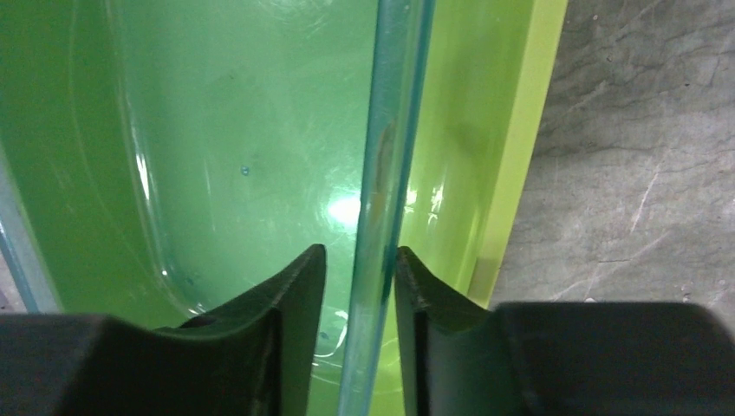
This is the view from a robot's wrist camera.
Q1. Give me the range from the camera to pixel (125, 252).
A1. Roughly 29 cm from the viewpoint.

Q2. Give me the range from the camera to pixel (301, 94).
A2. Roughly 22 cm from the viewpoint.

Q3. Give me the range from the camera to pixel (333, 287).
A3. Roughly 27 cm from the viewpoint.

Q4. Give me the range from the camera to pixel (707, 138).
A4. Roughly 16 cm from the viewpoint.

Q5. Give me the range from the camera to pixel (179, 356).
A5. Roughly 5 cm from the viewpoint.

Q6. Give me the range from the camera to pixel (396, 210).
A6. Roughly 13 cm from the viewpoint.

